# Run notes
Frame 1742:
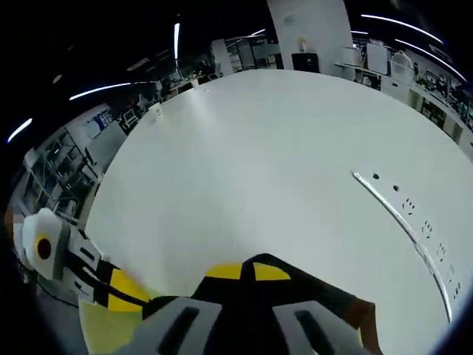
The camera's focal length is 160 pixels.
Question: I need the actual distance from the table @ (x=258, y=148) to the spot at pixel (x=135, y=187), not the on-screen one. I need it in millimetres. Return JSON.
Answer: {"result_mm": 276}

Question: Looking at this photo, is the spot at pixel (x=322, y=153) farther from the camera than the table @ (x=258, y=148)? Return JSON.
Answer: {"result": false}

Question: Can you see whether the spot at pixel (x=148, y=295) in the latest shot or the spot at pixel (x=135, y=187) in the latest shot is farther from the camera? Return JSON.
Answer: {"result": "spot at pixel (x=135, y=187) in the latest shot"}

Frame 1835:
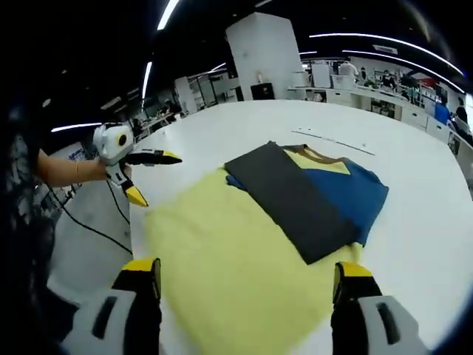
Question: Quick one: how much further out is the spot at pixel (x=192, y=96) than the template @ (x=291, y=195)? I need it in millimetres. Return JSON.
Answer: {"result_mm": 4626}

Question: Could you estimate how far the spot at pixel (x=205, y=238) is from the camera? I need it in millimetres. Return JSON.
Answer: {"result_mm": 232}

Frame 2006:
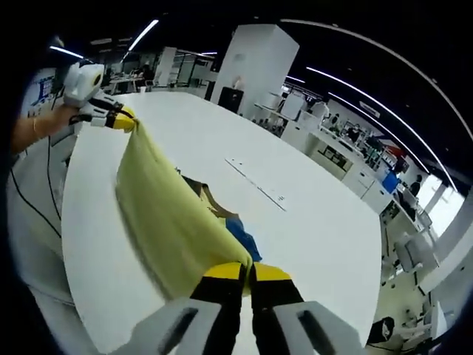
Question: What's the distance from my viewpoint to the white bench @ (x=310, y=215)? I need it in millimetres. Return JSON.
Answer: {"result_mm": 470}

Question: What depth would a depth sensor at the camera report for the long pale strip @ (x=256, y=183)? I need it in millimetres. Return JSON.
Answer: {"result_mm": 501}

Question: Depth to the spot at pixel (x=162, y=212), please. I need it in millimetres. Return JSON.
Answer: {"result_mm": 160}

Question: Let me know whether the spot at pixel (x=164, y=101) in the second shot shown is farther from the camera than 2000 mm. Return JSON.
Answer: {"result": true}

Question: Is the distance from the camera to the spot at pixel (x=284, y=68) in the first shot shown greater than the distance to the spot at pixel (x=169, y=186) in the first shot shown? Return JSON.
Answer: {"result": true}

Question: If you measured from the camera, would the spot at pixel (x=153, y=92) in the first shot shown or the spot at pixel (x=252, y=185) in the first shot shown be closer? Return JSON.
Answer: {"result": "spot at pixel (x=252, y=185) in the first shot shown"}

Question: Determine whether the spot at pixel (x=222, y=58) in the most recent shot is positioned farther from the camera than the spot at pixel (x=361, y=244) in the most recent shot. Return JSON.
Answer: {"result": true}

